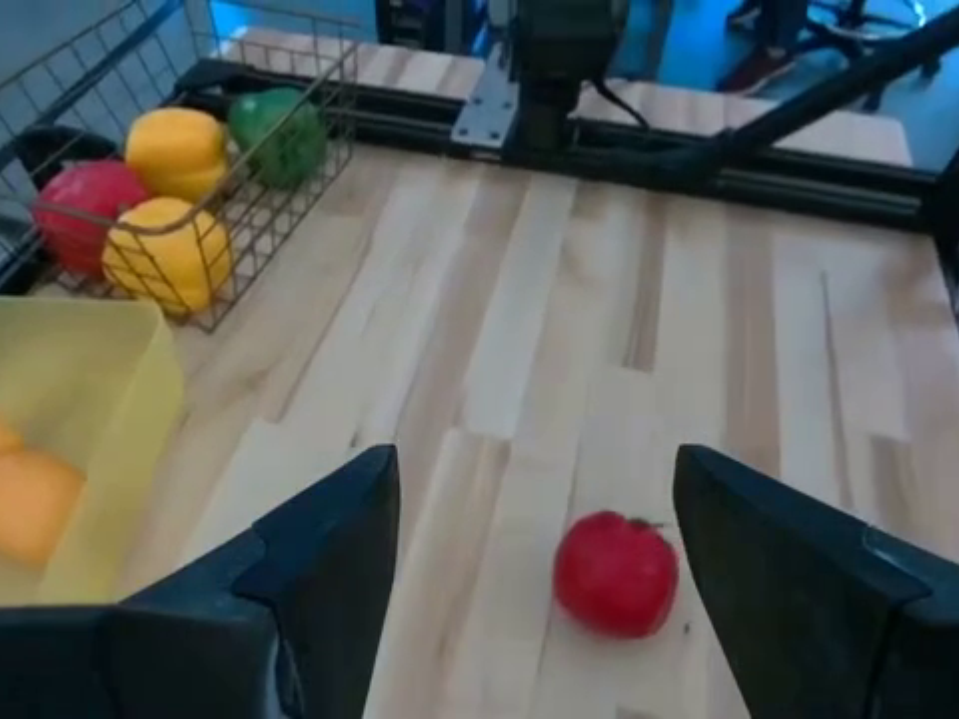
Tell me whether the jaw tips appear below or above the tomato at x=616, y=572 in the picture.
Above.
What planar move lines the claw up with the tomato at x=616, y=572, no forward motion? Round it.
Right: 6 centimeters; down: 15 centimeters.
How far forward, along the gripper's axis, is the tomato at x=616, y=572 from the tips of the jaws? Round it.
17 centimeters.
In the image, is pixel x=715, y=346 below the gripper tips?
No.
